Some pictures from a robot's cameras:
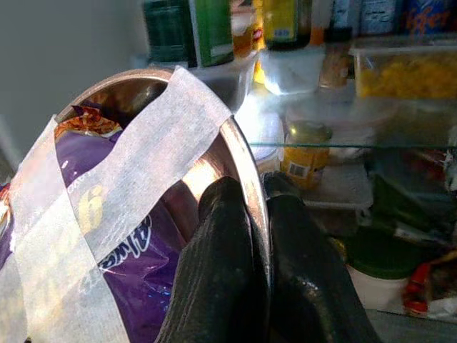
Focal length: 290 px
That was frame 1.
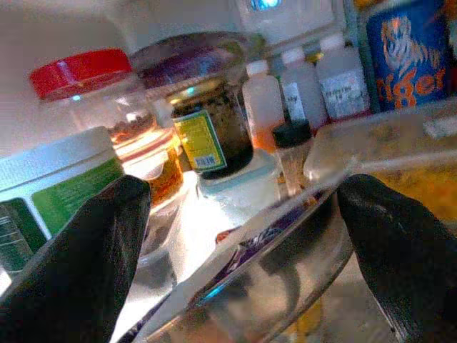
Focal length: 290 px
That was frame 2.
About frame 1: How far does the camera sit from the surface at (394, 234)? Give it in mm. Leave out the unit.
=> 361
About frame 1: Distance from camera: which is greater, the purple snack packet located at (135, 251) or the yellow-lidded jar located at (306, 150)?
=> yellow-lidded jar
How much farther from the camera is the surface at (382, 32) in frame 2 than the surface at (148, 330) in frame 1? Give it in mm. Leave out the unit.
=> 168
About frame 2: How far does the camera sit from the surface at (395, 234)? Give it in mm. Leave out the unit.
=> 68
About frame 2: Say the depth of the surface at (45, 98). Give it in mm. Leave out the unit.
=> 251
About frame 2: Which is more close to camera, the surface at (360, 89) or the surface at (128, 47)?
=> surface at (360, 89)
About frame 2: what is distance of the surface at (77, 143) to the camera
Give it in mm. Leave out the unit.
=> 158
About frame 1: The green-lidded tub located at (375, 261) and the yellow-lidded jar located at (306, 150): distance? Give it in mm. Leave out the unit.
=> 166
